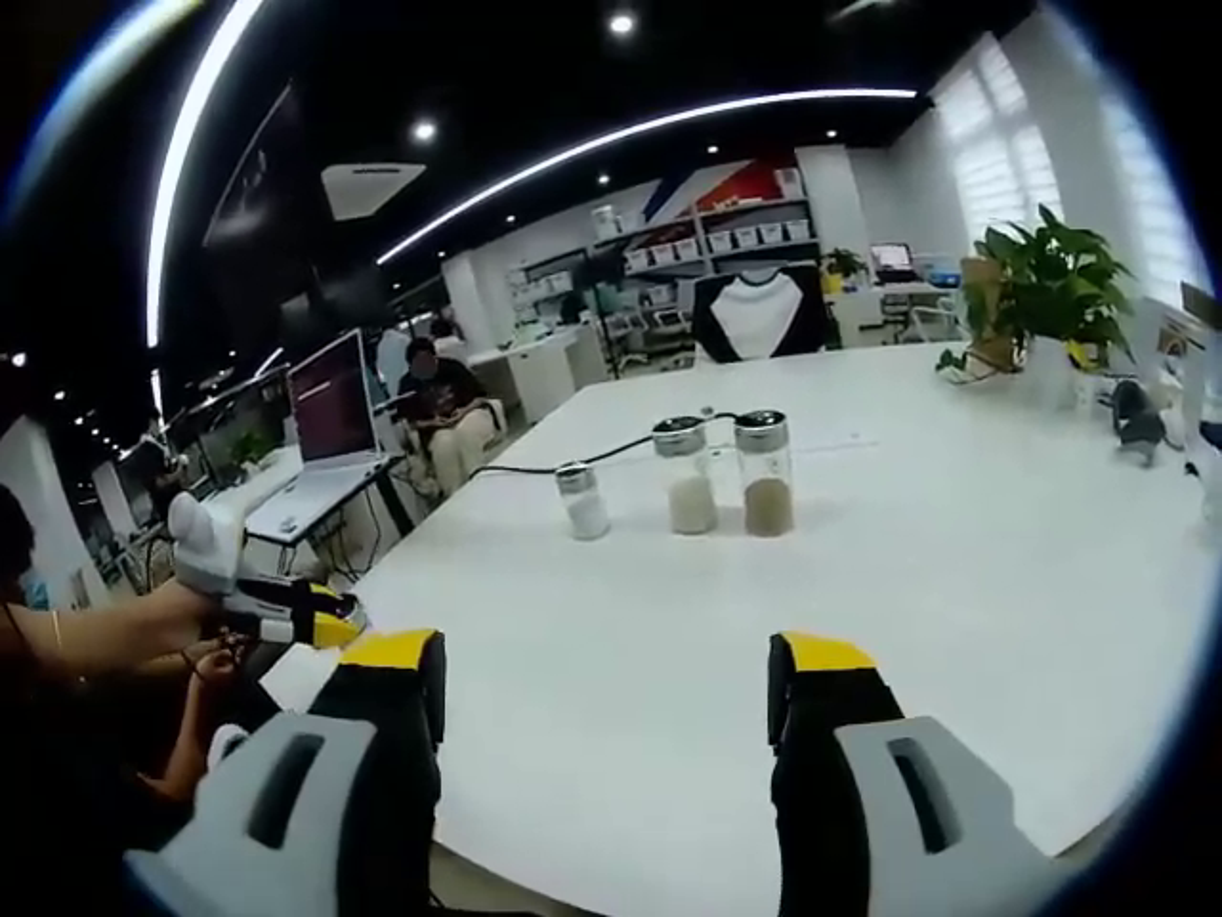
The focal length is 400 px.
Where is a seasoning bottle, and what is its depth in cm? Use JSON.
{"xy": [680, 444], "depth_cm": 40.2}
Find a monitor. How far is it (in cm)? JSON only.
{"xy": [329, 386], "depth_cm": 66.0}
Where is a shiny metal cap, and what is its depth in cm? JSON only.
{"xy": [760, 430], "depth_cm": 35.8}
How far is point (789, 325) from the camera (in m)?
1.07
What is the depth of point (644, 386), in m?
1.10
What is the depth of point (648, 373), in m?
4.41
